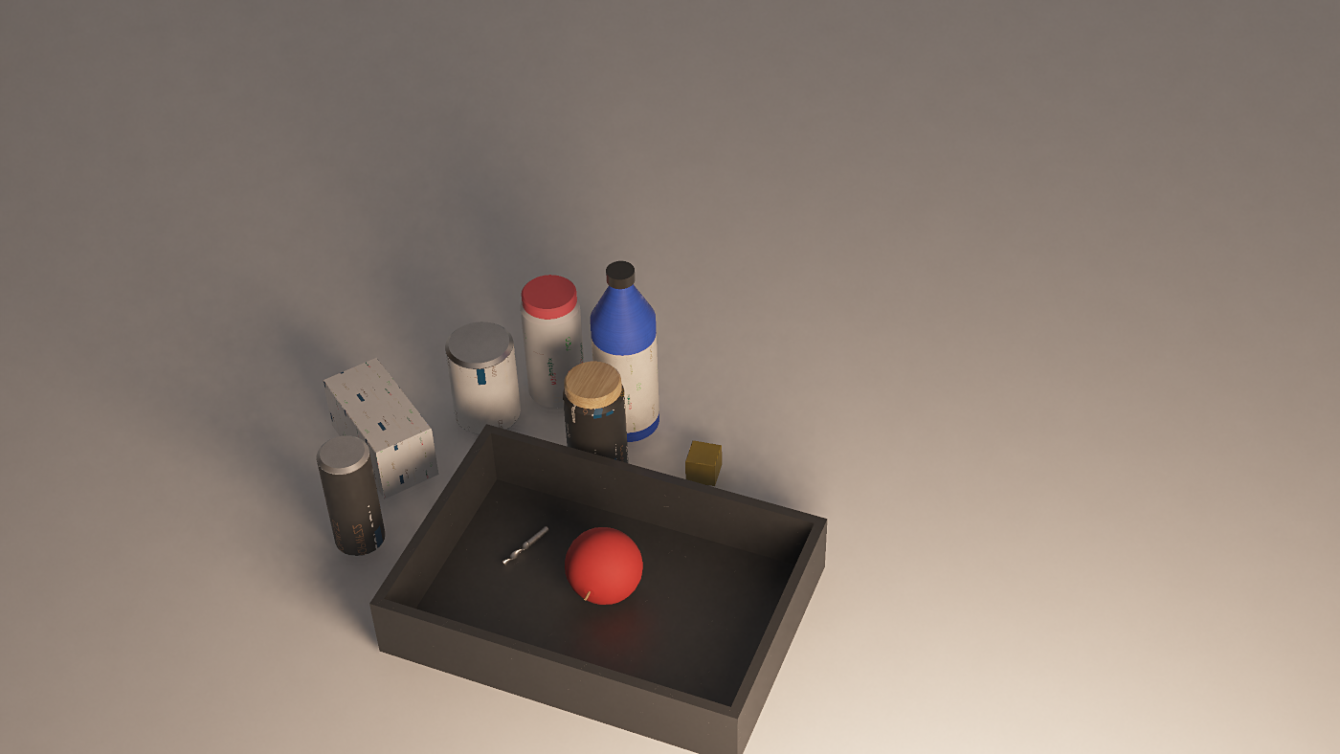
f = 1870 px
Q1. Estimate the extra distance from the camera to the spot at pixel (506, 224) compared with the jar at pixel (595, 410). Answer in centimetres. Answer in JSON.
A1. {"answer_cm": 41}

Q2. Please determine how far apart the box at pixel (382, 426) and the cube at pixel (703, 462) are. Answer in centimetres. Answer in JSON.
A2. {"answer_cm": 34}

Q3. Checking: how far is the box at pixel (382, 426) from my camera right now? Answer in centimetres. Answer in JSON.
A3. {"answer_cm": 199}

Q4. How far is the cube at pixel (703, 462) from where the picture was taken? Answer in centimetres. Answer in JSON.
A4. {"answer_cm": 199}

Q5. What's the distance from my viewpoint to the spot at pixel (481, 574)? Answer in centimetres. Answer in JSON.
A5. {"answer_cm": 193}

